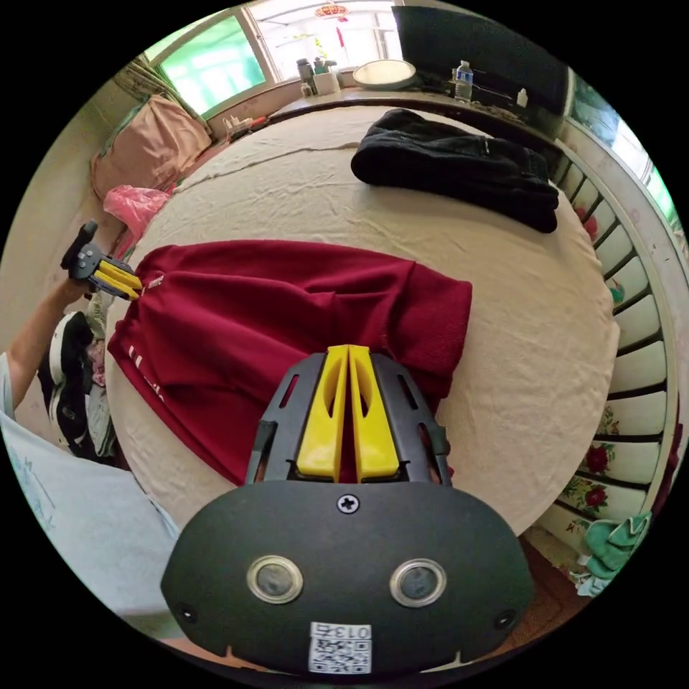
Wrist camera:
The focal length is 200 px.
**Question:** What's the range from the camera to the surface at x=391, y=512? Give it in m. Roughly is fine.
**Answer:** About 0.04 m.

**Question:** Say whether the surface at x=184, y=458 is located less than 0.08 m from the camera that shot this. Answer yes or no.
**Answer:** No.

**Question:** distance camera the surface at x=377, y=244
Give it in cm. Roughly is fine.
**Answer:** About 21 cm.

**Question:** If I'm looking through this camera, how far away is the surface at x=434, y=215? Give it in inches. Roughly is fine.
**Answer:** About 8 in.

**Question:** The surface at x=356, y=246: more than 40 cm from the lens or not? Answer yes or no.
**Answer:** No.

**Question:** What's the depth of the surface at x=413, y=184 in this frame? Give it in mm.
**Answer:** About 216 mm.

